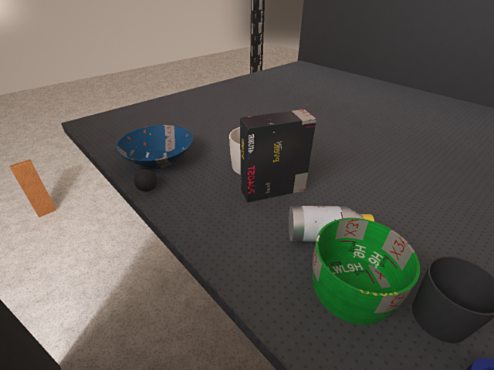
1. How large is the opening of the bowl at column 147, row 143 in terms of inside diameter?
About 14 cm.
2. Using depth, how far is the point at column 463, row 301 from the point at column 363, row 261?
About 11 cm.
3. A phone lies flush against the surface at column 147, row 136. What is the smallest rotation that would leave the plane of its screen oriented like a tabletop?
About 49°.
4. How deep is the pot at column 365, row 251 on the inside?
About 6 cm.
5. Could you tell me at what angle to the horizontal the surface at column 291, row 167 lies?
About 90°.
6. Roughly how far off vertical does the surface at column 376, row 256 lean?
About 8°.
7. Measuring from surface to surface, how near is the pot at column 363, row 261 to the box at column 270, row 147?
About 14 cm.
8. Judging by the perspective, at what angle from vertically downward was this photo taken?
About 53°.
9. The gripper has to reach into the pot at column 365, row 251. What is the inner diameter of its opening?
About 11 cm.
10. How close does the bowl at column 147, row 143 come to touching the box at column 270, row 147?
About 12 cm.
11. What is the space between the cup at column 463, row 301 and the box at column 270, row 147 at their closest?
About 23 cm.
